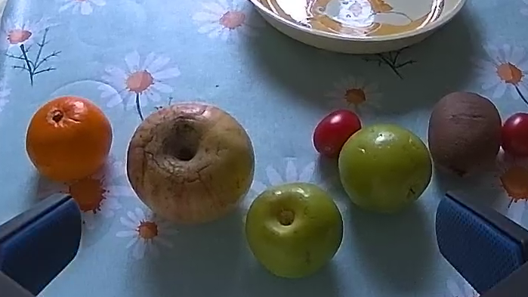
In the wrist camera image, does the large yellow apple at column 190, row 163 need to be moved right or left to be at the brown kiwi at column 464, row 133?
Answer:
right
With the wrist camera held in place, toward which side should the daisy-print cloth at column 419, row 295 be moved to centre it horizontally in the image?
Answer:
left
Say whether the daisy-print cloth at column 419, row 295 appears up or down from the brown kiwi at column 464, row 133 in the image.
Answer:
down
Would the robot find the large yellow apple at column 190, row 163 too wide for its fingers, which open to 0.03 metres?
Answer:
yes
